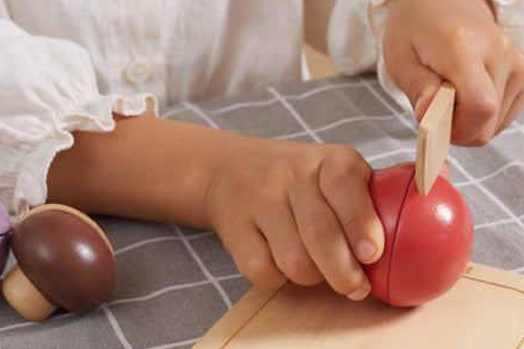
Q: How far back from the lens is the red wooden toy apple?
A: 738 millimetres
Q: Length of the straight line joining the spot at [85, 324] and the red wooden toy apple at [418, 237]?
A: 141 millimetres
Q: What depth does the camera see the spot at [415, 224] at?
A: 741 millimetres
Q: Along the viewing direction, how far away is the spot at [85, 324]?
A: 756 millimetres
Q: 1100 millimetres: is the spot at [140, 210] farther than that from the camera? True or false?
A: false
